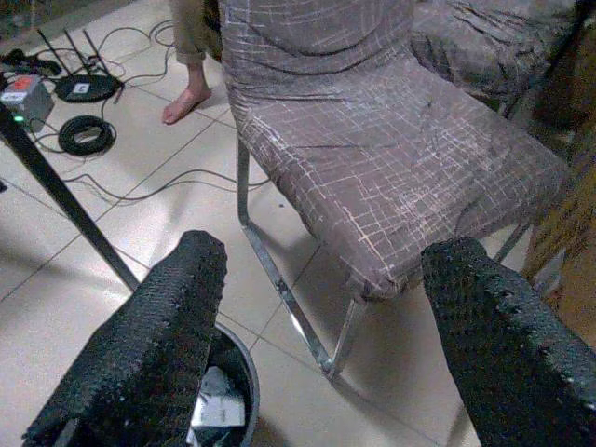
Input: Judge whether pixel (279, 41) lies more than 90cm away from the camera.
Output: No.
Input: Straight-line distance, pixel (496, 203) to pixel (218, 111)? [cm]
Output: 94.1cm.
Input: What's the depth of pixel (462, 318) in this frame? [cm]
Output: 8.2cm.
Input: Has pixel (218, 111) got more than 200cm of space between it and the camera?
Output: No.
Input: What's the depth of pixel (182, 388) in this frame? [cm]
Output: 7.0cm.
Input: depth from camera for pixel (508, 41)
[cm]
Output: 72.6cm.
